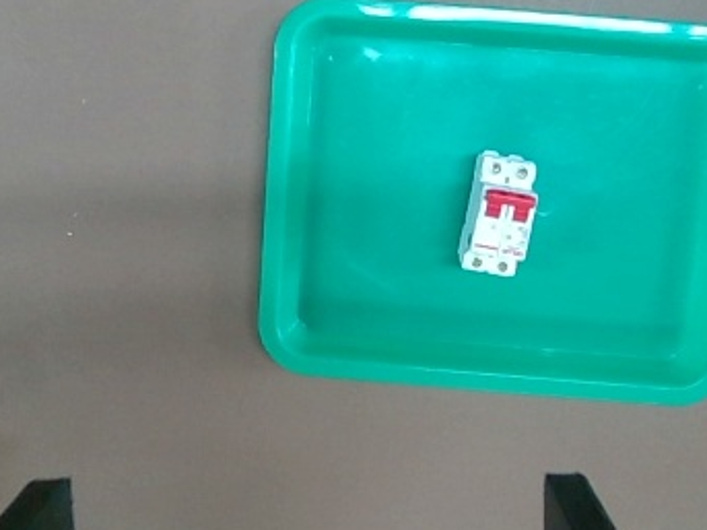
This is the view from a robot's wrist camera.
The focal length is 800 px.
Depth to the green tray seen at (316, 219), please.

57.9 centimetres

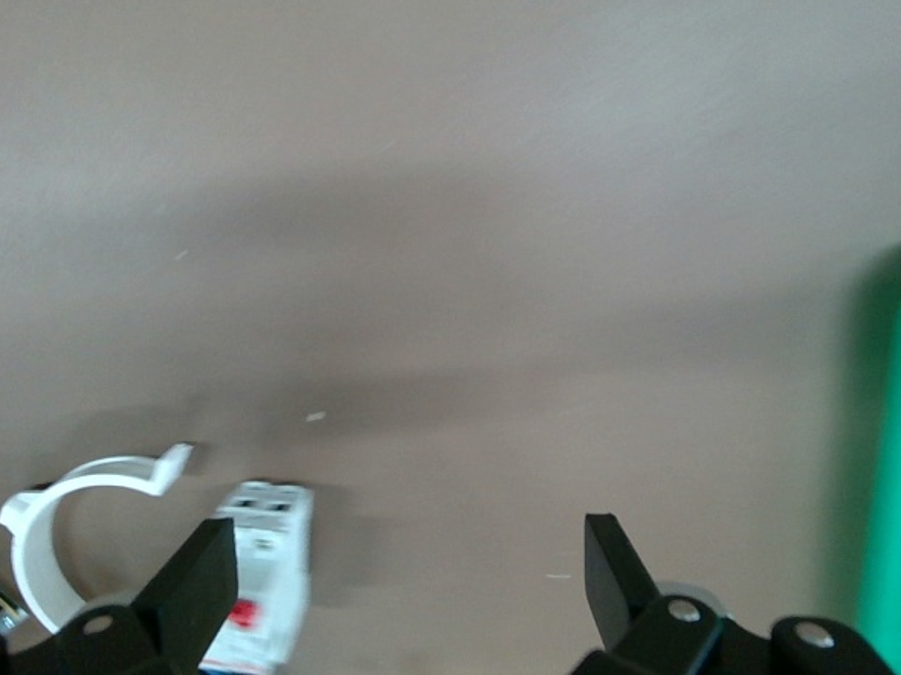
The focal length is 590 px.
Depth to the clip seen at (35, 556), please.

31.8 centimetres

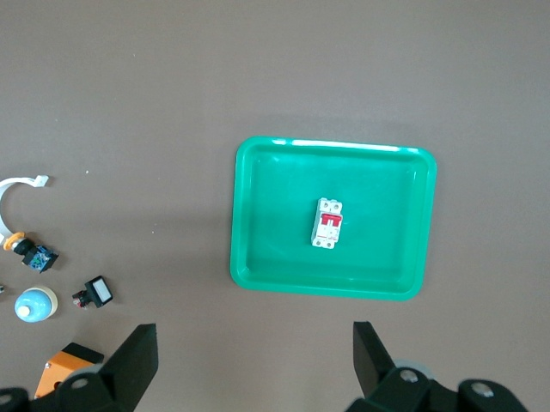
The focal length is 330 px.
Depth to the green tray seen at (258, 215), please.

59.1 centimetres

